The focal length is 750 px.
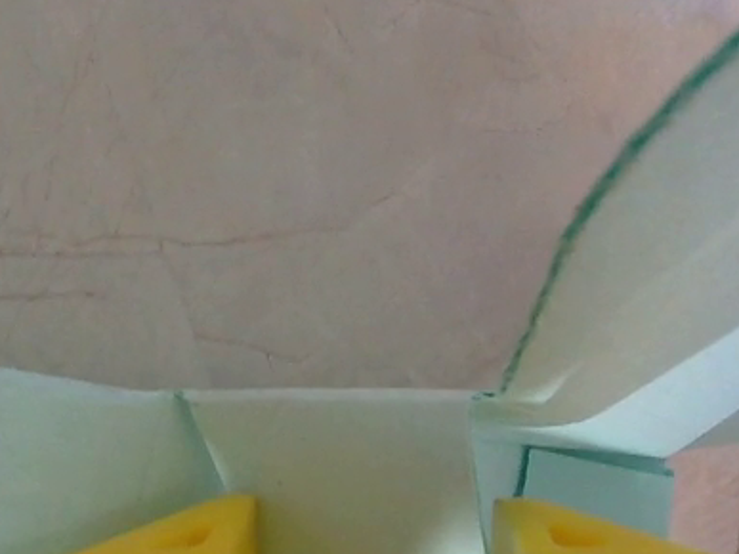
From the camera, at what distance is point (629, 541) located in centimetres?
7.7

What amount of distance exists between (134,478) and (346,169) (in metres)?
0.070

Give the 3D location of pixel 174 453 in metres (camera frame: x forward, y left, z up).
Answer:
(0.121, 0.031, -0.028)

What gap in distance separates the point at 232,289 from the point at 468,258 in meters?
0.077

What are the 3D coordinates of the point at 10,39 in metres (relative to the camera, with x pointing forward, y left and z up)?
(0.095, 0.046, 0.031)

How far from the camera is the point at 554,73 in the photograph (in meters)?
0.215

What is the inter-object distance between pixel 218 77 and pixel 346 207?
0.131 ft

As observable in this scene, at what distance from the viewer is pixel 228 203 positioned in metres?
0.127

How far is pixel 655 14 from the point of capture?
0.271 metres

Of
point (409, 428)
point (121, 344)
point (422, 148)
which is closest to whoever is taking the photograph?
point (409, 428)

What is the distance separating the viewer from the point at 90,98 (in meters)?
0.105

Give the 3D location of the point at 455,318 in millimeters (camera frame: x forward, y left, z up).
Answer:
(188, -22, -10)

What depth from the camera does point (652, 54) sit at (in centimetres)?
27.4

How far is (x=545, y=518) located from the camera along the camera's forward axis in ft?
0.273

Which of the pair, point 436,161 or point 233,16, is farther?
point 436,161

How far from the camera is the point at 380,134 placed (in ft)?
0.512

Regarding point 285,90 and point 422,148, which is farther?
point 422,148

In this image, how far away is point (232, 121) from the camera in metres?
0.125

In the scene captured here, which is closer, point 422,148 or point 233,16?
point 233,16

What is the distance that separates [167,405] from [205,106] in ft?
0.159

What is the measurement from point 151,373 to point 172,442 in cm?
1.2

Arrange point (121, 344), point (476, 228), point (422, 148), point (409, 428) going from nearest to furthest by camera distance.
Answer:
point (409, 428) < point (121, 344) < point (422, 148) < point (476, 228)

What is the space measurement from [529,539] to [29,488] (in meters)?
0.069
